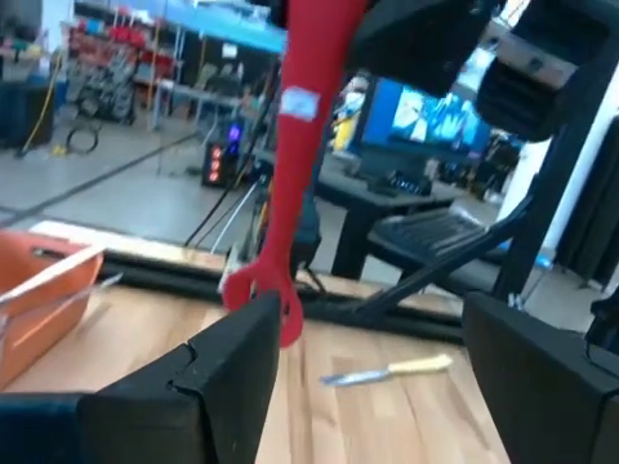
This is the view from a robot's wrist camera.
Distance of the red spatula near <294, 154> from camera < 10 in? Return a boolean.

True

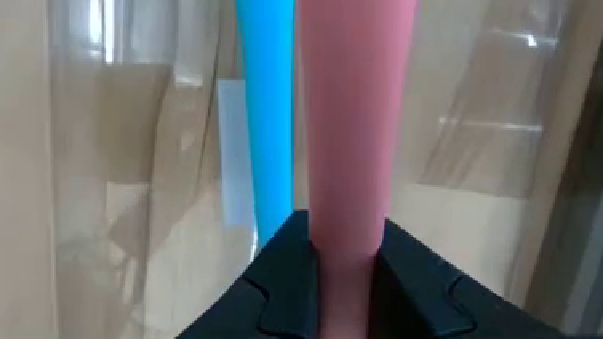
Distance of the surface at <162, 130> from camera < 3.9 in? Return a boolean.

False

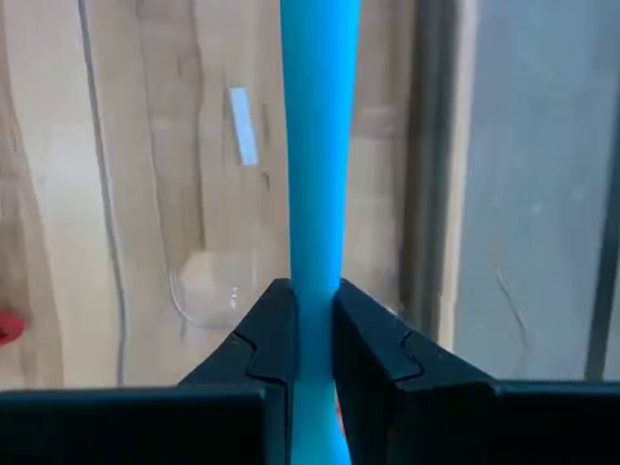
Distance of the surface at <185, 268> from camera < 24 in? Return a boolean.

True

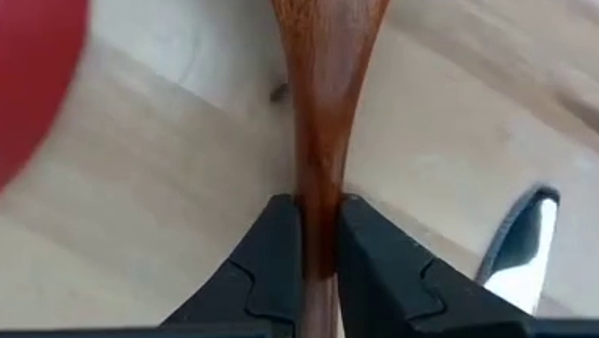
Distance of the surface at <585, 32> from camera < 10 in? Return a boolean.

True

